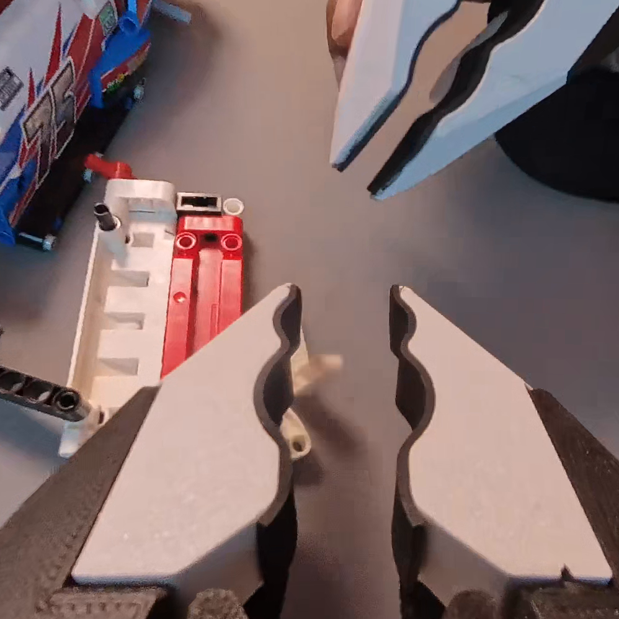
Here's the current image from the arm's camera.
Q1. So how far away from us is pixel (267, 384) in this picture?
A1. Pixel (267, 384) sits about 0.098 m away.

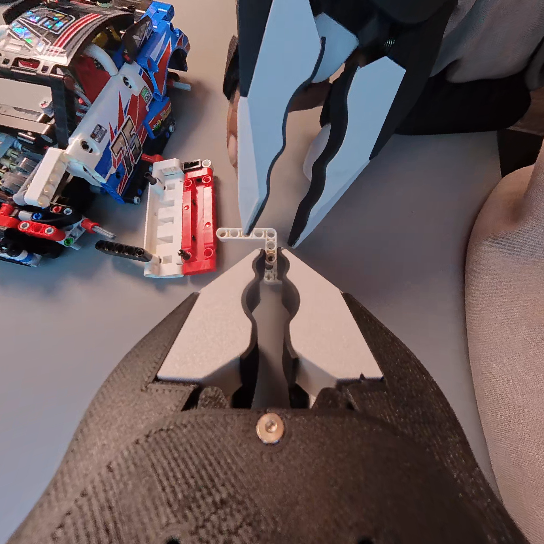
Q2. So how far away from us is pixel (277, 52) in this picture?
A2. Pixel (277, 52) sits about 0.096 m away.

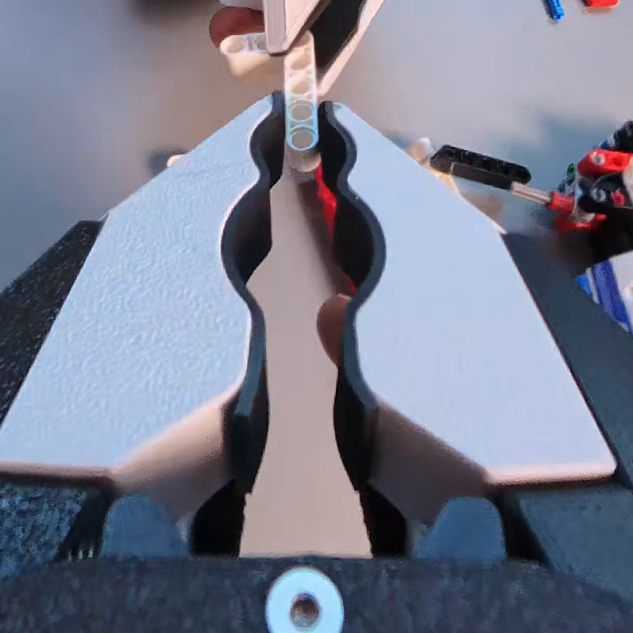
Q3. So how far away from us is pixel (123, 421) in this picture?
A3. Pixel (123, 421) sits about 0.072 m away.

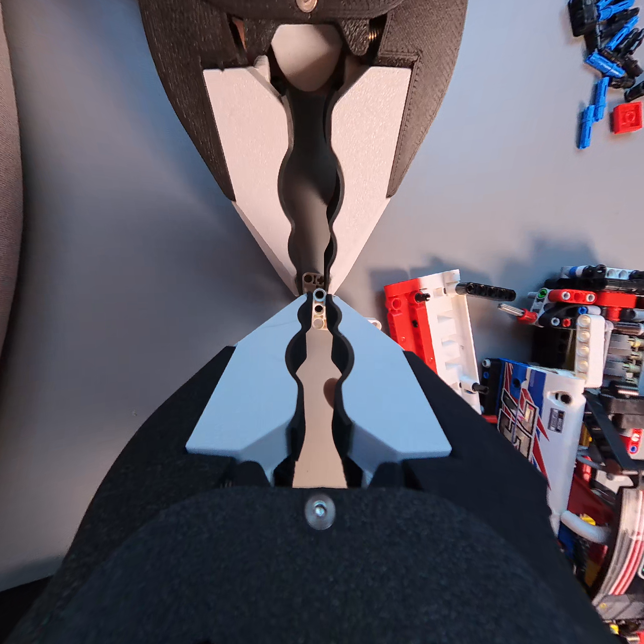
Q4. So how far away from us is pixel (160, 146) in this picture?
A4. Pixel (160, 146) sits about 0.154 m away.

